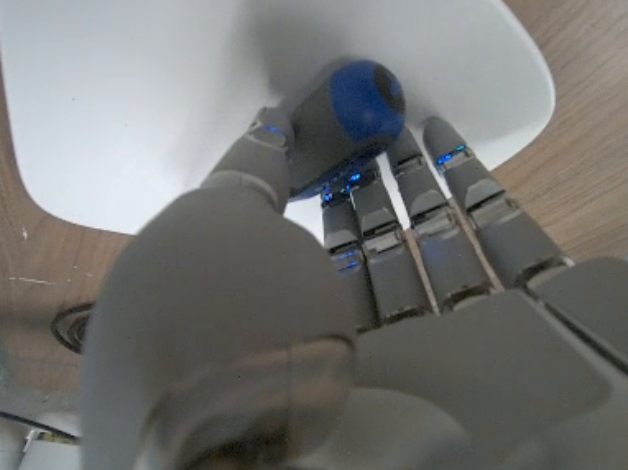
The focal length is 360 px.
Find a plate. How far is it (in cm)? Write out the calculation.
Location: (173, 45)
Edges: (2, 73), (549, 73)
Apparent size = 549 - 2 = 547 px
True size ~ 23.5 cm
Depth = focal length * true size / apparent size = 360 * 23.5 / 547 = 15.5 cm
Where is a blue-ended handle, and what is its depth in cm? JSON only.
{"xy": [359, 102], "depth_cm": 12.8}
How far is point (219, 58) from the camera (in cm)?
15.0
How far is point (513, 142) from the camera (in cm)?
19.5
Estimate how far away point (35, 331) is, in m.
0.44
